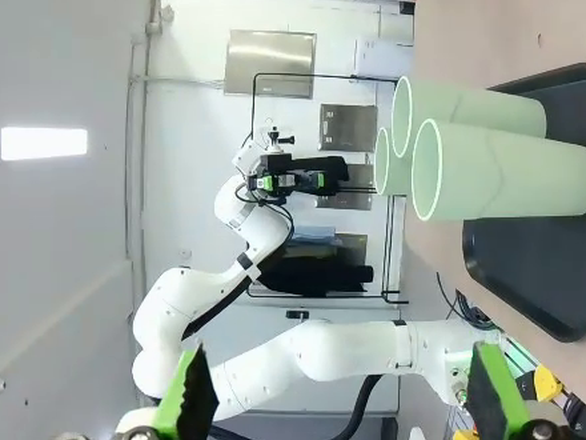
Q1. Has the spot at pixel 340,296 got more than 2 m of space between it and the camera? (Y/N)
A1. Y

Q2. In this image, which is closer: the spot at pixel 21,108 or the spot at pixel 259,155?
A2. The spot at pixel 259,155

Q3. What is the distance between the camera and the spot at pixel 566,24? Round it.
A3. 0.4 m

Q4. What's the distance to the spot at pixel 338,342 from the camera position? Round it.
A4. 0.9 m

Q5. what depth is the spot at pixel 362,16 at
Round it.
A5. 4.2 m

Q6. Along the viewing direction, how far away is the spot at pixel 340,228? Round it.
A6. 4.0 m

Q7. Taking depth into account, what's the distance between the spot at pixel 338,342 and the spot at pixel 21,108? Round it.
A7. 2.4 m

